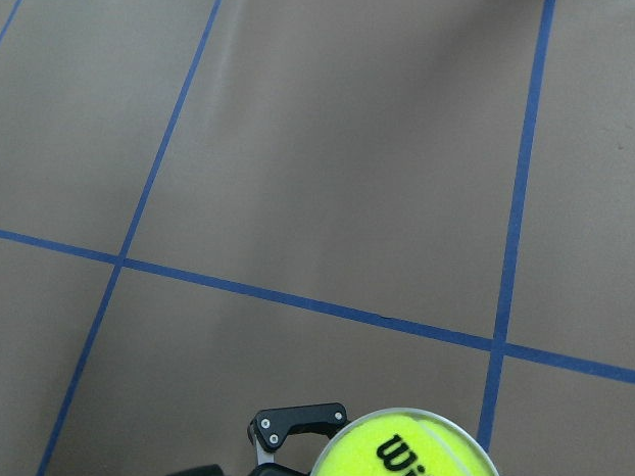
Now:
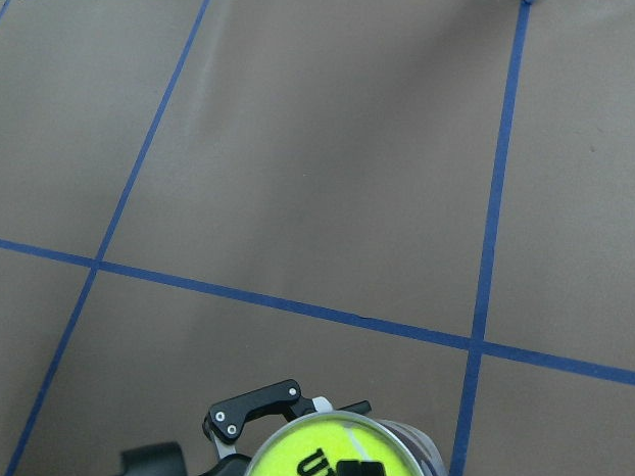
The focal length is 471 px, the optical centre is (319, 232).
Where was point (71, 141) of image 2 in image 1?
[91, 137]
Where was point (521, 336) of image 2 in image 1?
[544, 338]
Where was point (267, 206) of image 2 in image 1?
[288, 204]
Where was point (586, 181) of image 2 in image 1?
[612, 180]
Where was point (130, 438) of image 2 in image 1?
[158, 432]
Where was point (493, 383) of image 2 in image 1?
[515, 385]
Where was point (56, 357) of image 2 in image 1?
[85, 352]
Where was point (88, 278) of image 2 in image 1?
[112, 275]
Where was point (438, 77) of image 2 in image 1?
[460, 70]
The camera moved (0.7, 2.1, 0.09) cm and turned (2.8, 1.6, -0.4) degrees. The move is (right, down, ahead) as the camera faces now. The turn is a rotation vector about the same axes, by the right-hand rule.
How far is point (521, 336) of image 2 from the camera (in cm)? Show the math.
Same point in image 1: (544, 338)
Lens distortion: small
With the camera's turn undone = (544, 338) rotated by (-2.8, -1.6, 0.4) degrees = (530, 362)
Shift in y = 362 - 336 = 26 px
Pixels from centre = 362 - 232 = 130 px
Depth = (focal length * move down - pixels from centre * move ahead) / shift = (471 * 2.1 - 130 * 0.09) / 26 = (989.1 - 11.7) / 26 = 977.4 / 26 = 37.6 cm
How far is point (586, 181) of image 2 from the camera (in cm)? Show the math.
Same point in image 1: (612, 180)
Lens distortion: small
With the camera's turn undone = (612, 180) rotated by (-2.8, -1.6, 0.4) degrees = (593, 206)
Shift in y = 206 - 181 = 25 px
Pixels from centre = 206 - 232 = -26 px
Depth = (focal length * move down - pixels from centre * move ahead) / shift = (471 * 2.1 - (-26) * 0.09) / 25 = (989.1 - (-2.34)) / 25 = 991.44 / 25 = 39.7 cm
